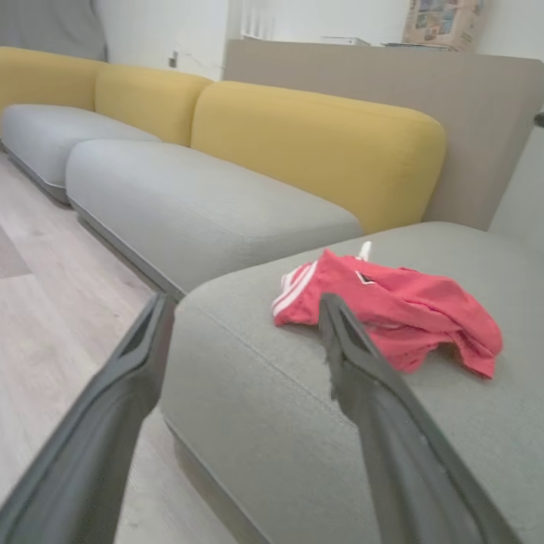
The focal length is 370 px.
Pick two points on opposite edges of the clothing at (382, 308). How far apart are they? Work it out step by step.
True size ~ 28.9 cm
Endpoints: (285, 275), (501, 350)
Size in the image = sqrt((501 - 285)**2 + (350 - 275)**2) = 229 px
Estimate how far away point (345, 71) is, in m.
1.585
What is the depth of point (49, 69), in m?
2.422
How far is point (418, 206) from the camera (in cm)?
132.2
